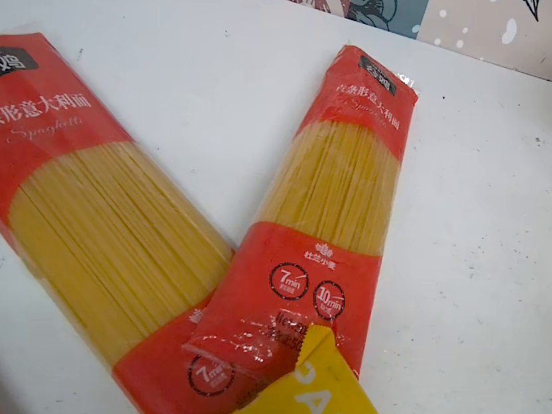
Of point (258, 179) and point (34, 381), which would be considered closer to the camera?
point (34, 381)

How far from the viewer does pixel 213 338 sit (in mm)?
225

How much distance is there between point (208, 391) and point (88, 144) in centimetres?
15.5

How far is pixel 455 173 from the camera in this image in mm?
380

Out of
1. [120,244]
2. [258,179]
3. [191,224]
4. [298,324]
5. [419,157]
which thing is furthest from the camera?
[419,157]

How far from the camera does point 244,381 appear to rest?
0.737 ft

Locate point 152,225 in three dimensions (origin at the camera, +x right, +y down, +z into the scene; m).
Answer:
(-0.064, 0.011, 0.273)

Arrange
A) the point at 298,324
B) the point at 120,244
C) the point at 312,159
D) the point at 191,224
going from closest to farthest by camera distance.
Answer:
the point at 298,324, the point at 120,244, the point at 191,224, the point at 312,159

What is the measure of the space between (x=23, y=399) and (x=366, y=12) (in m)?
0.468

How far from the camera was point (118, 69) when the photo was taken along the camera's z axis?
14.98 inches

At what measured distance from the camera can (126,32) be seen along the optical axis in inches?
16.04

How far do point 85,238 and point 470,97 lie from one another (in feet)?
1.252

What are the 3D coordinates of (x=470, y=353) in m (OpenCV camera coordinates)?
(0.131, 0.093, 0.276)

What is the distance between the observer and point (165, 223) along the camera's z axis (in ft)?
0.905

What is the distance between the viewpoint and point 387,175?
0.322m

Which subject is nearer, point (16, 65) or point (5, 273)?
point (5, 273)

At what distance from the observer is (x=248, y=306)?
0.234 metres

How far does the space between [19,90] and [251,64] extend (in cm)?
17.2

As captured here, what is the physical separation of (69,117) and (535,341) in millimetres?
333

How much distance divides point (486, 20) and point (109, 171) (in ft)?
1.496

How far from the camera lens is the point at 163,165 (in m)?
0.332

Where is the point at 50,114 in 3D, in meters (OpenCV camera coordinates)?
(-0.122, -0.048, 0.303)

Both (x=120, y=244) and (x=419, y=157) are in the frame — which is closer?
(x=120, y=244)
